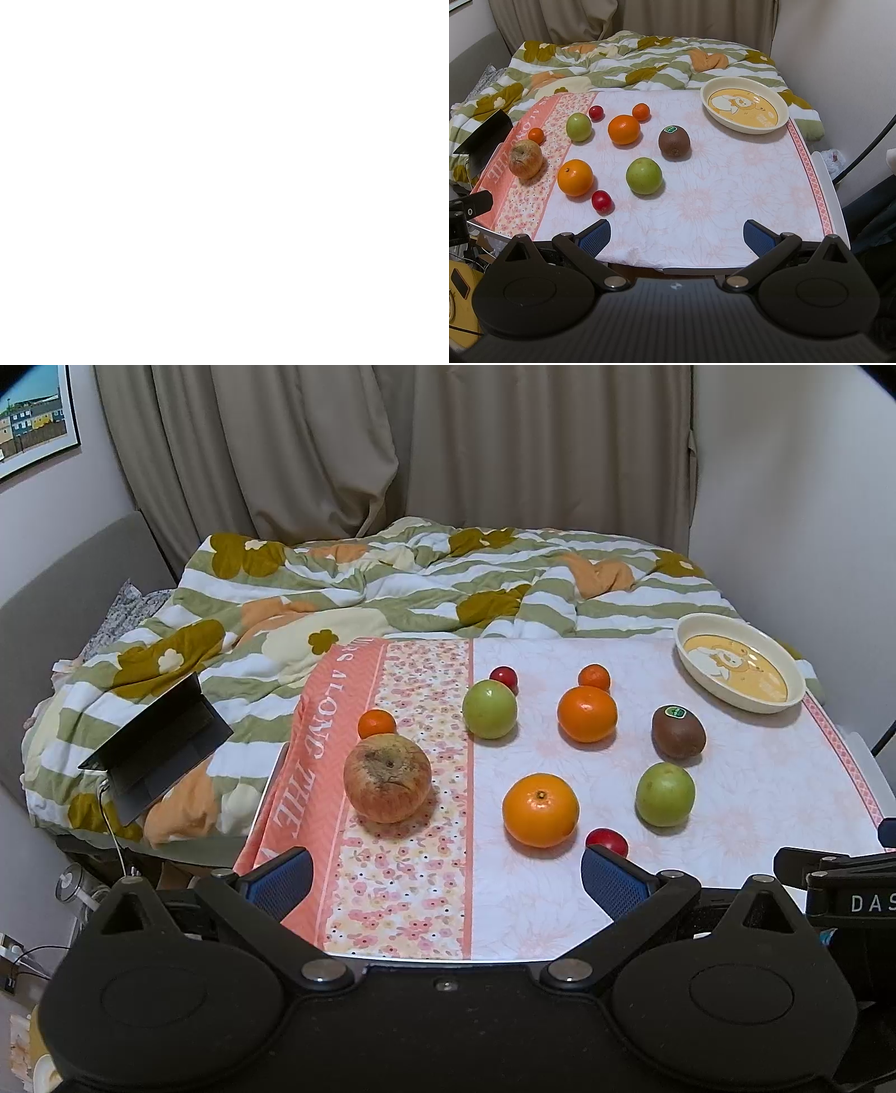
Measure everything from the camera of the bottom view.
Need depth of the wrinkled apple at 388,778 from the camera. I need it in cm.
31 cm.

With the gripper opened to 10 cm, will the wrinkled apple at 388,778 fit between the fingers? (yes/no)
Yes.

